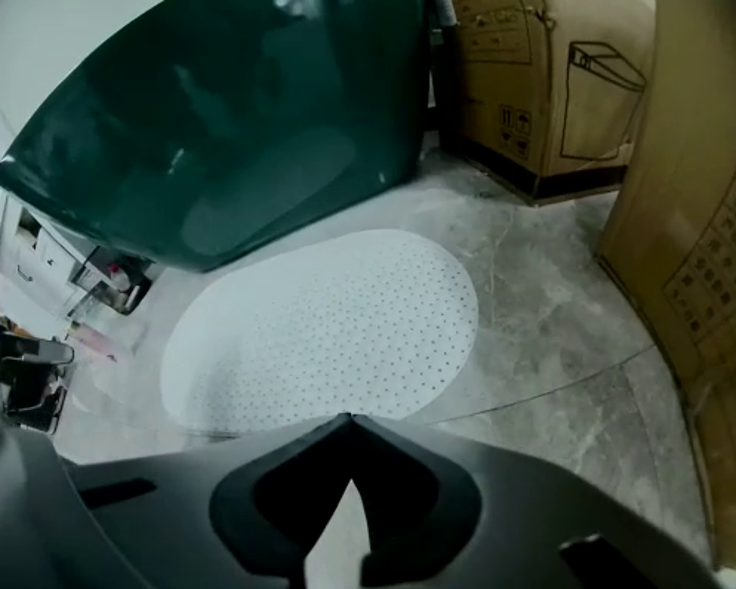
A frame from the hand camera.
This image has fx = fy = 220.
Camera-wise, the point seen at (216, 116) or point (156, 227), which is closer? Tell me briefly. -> The point seen at (216, 116) is nearer the lens.
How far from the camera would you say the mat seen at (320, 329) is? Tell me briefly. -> The depth is 14.1 inches.
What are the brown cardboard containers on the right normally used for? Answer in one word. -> Packaging
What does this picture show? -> A gripper is over a grey floor with a white oval mat covered in small dots, next to a large glossy dark green object, with cardboard boxes on the right and assorted items on the left.
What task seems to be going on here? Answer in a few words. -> Unclear; perhaps handling the floor mat
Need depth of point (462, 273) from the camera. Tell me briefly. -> I'd say 13.6 inches.
